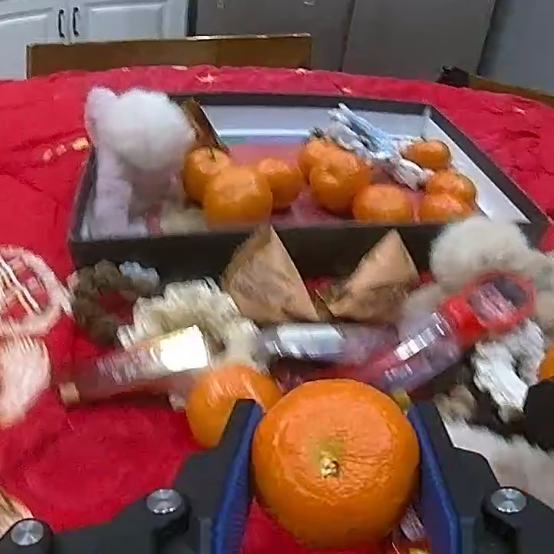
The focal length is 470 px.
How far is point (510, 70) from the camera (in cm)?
129.5
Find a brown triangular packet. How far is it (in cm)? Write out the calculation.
Position in the image: (261, 279)
Edges: (236, 304), (296, 269)
Apparent span = √((296 − 236)² + (304 − 269)²) = 69 px
True span ≈ 3.5 cm
Depth = focal length × true span / apparent span = 470 × 3.5 / 69 = 23.8 cm
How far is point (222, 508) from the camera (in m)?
0.076
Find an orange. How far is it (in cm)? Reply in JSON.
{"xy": [333, 453], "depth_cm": 9.1}
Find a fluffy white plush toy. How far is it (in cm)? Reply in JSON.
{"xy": [141, 134], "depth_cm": 25.2}
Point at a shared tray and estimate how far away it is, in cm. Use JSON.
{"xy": [256, 123], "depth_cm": 40.6}
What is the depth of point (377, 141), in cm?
36.6
